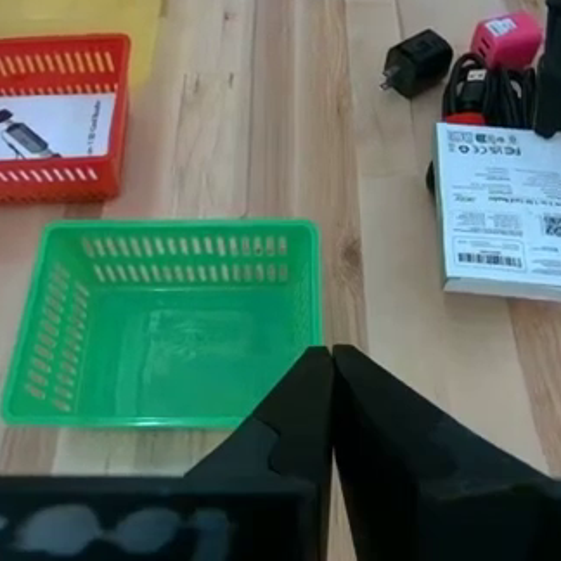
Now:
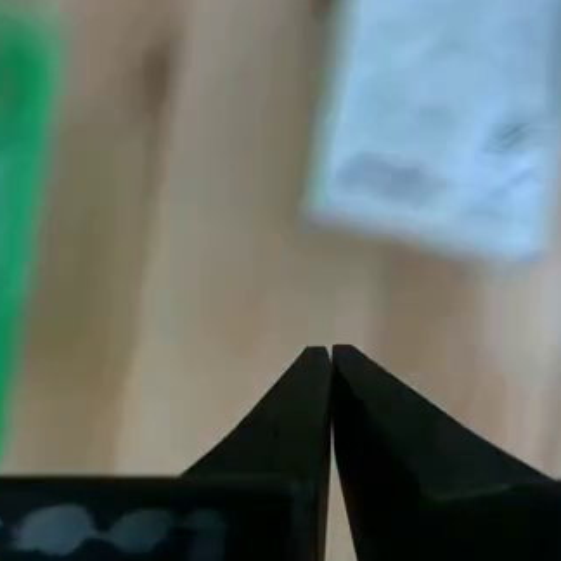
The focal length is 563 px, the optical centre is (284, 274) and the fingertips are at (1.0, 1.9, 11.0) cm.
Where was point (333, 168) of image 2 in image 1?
[453, 259]
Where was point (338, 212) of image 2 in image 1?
[463, 282]
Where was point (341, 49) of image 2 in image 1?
[440, 196]
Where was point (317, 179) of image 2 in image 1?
[444, 268]
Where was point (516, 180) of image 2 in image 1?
out of view
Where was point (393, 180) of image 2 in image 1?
[492, 259]
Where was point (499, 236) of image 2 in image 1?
out of view
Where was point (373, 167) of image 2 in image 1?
[476, 253]
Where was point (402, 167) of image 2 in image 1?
[495, 251]
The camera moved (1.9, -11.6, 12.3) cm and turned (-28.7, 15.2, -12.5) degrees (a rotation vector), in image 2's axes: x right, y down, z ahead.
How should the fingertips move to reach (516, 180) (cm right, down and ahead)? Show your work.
Same point in image 1: out of view, so can't triangulate
Estimated depth ~ 19.7 cm
Right of the camera = (x - centre x) * depth / focal length = (516 - 284) * 19.7 / 563 = 8.1 cm
Down from the camera = (y - centre y) * depth / focal length = (180 - 274) * 19.7 / 563 = -3.3 cm
From the fingertips = (right, down, depth) - fingertips = (8.1, -3.3, 19.7) - (1.0, 1.9, 11.0) = (7.1, -5.2, 8.7) cm
Is that point where the fingertips would close? no
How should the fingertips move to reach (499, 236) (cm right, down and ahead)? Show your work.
Same point in image 1: out of view, so can't triangulate
Estimated depth ~ 19.9 cm
Right of the camera = (x - centre x) * depth / focal length = (499 - 284) * 19.9 / 563 = 7.6 cm
Down from the camera = (y - centre y) * depth / focal length = (236 - 274) * 19.9 / 563 = -1.3 cm
From the fingertips = (right, down, depth) - fingertips = (7.6, -1.3, 19.9) - (1.0, 1.9, 11.0) = (6.6, -3.2, 8.9) cm
Is that point where the fingertips would close? no
